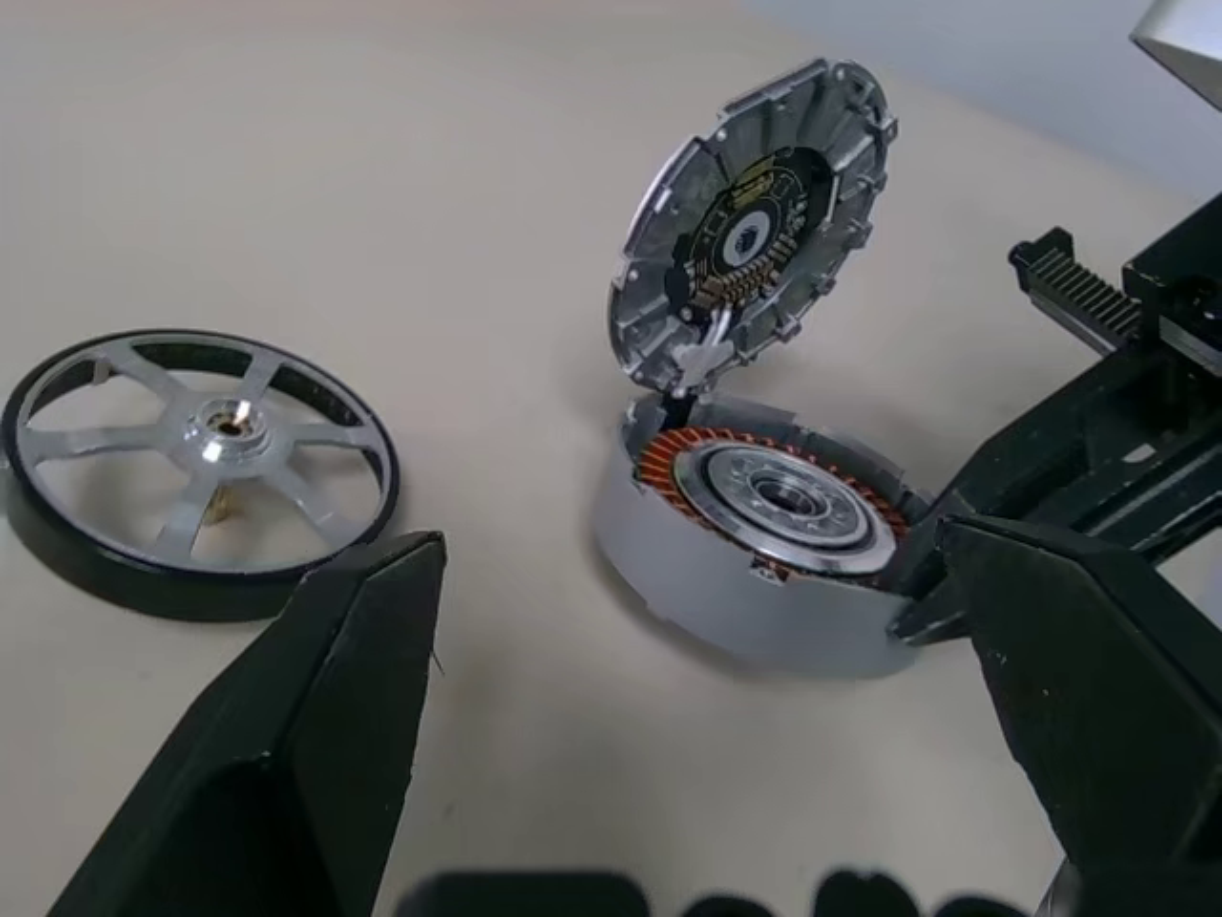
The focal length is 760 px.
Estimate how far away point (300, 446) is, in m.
0.18
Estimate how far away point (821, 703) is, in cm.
17.7
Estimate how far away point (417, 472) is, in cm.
19.1
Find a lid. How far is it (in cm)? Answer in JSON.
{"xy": [749, 224], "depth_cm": 18.1}
